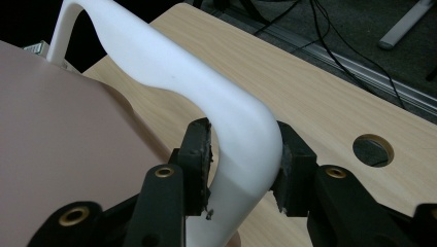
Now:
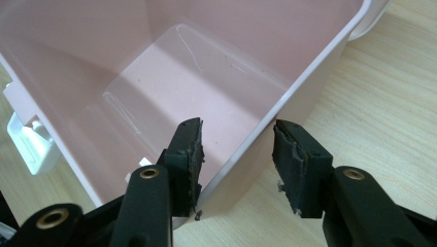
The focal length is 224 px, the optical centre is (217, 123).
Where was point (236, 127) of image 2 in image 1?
out of view
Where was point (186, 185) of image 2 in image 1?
on the gripper
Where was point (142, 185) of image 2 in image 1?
on the gripper
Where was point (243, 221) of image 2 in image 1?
out of view
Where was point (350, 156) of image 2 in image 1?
out of view
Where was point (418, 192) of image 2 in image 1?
out of view
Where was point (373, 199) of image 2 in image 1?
on the gripper
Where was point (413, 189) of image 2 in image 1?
out of view
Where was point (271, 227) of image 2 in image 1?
out of view
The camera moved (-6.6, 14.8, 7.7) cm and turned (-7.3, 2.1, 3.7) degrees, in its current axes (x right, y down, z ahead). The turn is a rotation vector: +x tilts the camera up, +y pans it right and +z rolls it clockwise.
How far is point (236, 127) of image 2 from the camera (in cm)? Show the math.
In image 1: out of view, so can't triangulate
Estimated depth: about 22.2 cm
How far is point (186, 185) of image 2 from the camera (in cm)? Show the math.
In image 1: it moves with the camera, so can't triangulate
Estimated depth: about 7.3 cm
